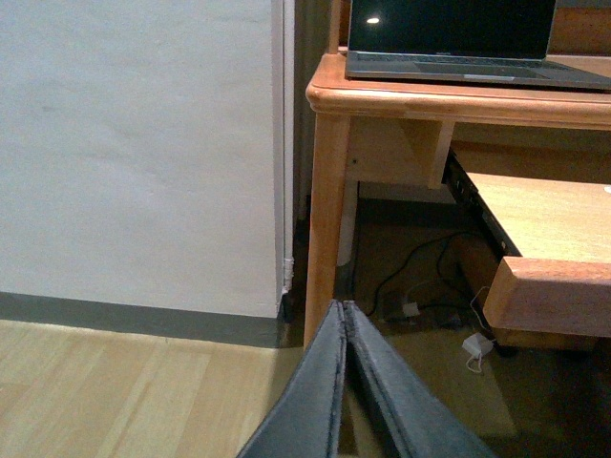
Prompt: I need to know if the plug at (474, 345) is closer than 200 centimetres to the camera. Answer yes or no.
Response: yes

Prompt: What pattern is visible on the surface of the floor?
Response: Wood grain

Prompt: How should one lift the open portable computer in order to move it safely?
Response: With both hands, supporting its base

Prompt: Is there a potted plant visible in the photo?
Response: No, there is not

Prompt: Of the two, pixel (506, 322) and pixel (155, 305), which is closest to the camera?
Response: pixel (506, 322)

